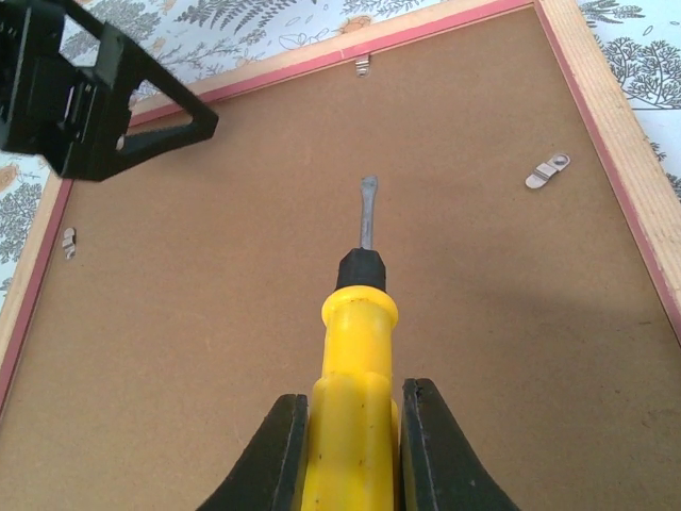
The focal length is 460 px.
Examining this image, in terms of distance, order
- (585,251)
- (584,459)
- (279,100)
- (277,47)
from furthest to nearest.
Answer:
(277,47) > (279,100) > (585,251) > (584,459)

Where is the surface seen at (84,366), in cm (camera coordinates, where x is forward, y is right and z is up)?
(23.4, -13.5, -5.9)

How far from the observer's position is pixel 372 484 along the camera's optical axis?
7.8 cm

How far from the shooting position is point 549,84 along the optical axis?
0.751 ft

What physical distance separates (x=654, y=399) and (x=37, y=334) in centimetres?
30.0

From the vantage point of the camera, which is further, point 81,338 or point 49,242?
point 49,242

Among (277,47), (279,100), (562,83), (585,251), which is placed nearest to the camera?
(585,251)

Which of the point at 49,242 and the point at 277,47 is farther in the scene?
the point at 277,47

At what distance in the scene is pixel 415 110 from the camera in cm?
24.6

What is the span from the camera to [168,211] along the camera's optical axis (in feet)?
0.87

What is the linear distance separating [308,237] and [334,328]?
0.12 m

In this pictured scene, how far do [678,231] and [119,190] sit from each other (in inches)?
11.62

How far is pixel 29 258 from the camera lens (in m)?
0.28

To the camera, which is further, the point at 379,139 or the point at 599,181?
the point at 379,139

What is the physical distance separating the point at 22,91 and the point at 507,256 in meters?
0.21

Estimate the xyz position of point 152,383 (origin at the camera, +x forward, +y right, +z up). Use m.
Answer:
(0.214, -0.090, -0.061)

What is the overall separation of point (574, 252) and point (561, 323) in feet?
0.10

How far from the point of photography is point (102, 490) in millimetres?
198

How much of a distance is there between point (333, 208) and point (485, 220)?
0.240ft

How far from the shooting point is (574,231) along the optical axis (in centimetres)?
19.1

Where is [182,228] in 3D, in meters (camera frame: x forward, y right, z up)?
(0.256, -0.090, 0.015)

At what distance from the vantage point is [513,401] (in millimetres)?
167

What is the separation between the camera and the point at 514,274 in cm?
19.0
